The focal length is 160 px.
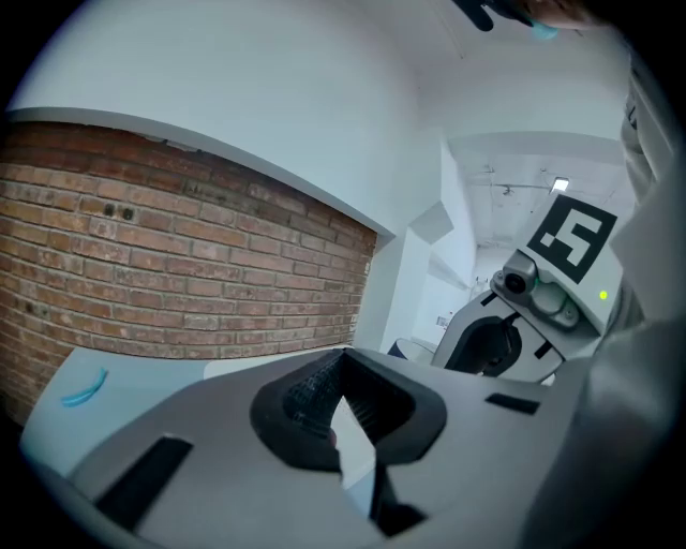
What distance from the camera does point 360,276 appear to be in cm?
91.1

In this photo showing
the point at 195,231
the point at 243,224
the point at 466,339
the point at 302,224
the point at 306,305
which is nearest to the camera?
the point at 466,339

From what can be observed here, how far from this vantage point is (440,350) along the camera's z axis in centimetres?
12.5

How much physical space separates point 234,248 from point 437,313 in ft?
9.51

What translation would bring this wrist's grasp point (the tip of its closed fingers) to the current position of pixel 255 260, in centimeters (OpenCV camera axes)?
(-30.9, -9.0, 41.3)

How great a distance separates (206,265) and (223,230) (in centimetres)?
12.3

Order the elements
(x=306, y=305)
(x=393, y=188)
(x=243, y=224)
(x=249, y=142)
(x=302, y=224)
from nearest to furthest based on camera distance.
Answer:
(x=249, y=142), (x=243, y=224), (x=302, y=224), (x=306, y=305), (x=393, y=188)

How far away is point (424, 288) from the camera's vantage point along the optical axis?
177.4cm

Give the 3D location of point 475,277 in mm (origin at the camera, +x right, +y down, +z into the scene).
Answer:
(5136, 252, 5229)

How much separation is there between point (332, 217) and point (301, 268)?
272mm

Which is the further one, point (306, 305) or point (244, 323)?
point (306, 305)

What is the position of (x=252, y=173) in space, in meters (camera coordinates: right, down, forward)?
(-0.302, -0.328, 0.454)

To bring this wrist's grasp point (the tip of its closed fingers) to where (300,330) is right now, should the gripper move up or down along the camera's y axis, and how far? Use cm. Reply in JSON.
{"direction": "down", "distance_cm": 21.7}

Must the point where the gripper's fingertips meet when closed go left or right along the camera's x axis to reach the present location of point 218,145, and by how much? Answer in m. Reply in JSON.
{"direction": "left", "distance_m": 0.326}

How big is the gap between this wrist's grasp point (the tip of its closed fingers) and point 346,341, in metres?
0.89

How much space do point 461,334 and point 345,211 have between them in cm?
63.9

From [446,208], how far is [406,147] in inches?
18.26

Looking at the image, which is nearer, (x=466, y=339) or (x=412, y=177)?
(x=466, y=339)

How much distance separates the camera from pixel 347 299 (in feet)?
2.84

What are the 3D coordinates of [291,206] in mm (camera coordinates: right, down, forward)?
(-195, -244, 575)

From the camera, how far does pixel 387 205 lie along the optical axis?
0.76 meters

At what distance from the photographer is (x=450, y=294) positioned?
2969 millimetres

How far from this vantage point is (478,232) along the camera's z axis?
4006mm

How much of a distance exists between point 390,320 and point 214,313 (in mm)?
796

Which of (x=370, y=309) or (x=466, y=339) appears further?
(x=370, y=309)

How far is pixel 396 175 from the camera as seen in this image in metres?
0.78

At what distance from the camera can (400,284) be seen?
0.85 metres
